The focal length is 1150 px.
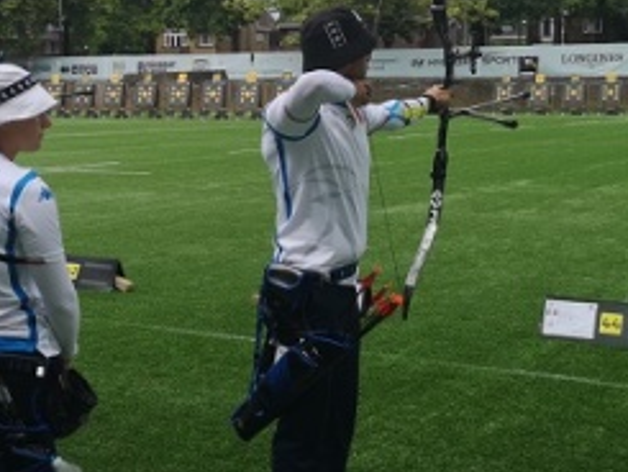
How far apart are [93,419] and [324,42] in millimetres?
3187

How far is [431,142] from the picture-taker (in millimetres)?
28923

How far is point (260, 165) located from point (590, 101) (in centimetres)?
3078

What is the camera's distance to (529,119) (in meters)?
43.1

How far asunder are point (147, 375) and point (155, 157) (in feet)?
58.7

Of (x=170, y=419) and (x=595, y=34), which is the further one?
(x=595, y=34)

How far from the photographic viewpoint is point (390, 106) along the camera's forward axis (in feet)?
18.1

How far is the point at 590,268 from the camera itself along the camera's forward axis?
474 inches

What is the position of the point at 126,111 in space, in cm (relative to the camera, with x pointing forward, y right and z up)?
(5245, -858, 571)

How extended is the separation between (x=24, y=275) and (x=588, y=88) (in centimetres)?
5001

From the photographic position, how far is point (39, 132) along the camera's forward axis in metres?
3.64

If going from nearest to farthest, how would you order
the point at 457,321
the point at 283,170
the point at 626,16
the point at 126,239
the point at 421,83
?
the point at 283,170, the point at 457,321, the point at 126,239, the point at 421,83, the point at 626,16

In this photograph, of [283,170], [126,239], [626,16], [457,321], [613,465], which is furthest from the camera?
[626,16]

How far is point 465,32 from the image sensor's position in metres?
68.0

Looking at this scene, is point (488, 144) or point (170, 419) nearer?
point (170, 419)

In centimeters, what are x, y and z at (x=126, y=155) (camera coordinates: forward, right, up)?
(2591, -423, 182)

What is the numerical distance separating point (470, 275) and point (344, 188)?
7.00 metres

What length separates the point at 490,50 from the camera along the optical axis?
54.8 m

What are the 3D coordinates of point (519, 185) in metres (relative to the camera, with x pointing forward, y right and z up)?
(19.20, 3.23, 0.82)

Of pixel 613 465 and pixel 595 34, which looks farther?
pixel 595 34

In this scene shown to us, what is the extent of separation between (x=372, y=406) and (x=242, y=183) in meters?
12.9

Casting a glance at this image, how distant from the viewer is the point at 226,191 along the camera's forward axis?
18.7 meters

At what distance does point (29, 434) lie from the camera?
11.3 feet
